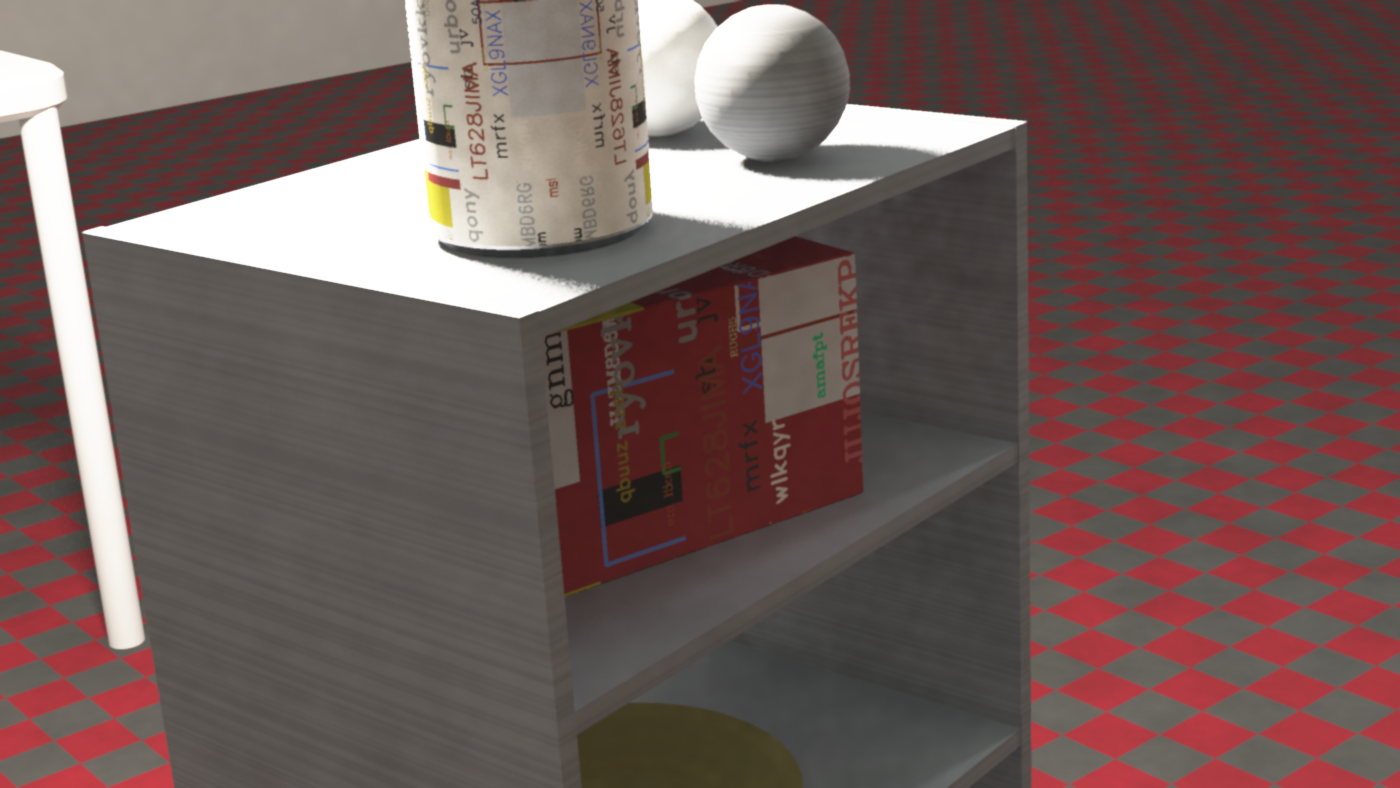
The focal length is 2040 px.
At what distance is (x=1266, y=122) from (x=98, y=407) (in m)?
2.125

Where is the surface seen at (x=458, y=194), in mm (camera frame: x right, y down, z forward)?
(-76, -63, 644)

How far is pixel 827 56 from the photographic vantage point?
0.727 meters

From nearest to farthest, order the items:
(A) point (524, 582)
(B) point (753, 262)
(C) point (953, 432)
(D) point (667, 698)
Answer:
(A) point (524, 582) → (B) point (753, 262) → (C) point (953, 432) → (D) point (667, 698)

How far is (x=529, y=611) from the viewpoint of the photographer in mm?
620

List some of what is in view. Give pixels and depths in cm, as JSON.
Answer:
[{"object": "ball", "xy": [772, 83], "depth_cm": 71.9}]

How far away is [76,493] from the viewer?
1955 mm

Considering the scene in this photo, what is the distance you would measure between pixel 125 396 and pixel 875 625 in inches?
13.79

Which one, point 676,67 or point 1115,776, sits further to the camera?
point 1115,776

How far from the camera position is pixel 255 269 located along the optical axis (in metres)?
0.656

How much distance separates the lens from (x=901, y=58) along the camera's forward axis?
151.80 inches

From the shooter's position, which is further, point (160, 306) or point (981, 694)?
point (981, 694)

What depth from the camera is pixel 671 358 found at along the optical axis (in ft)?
2.351

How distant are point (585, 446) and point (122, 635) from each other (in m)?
1.022

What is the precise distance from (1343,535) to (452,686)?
47.24 inches

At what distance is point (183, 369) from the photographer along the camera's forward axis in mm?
699

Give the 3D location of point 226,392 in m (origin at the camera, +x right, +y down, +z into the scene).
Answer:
(-0.160, -0.001, 0.687)

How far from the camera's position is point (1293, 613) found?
5.110 ft
